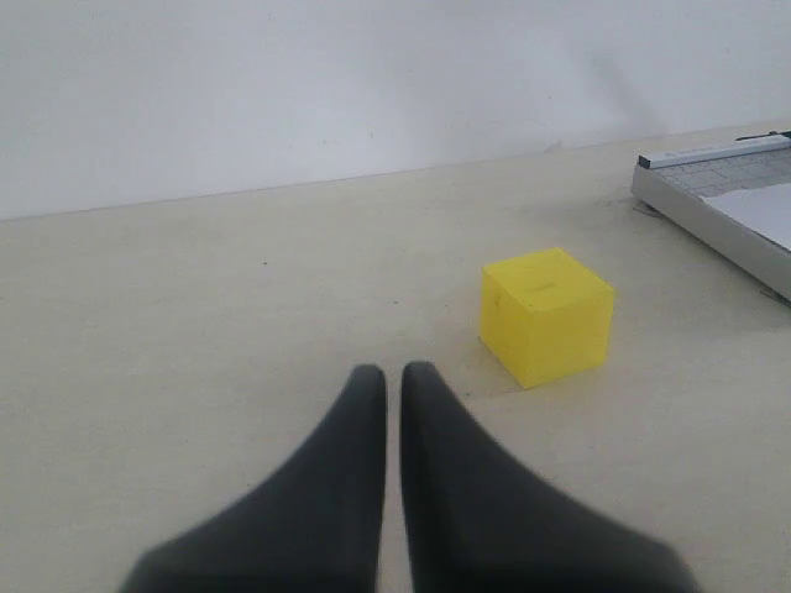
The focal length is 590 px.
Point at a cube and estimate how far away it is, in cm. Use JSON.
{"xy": [546, 315], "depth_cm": 36.1}
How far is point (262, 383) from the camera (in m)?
0.393
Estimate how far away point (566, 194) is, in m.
0.617
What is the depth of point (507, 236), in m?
0.549
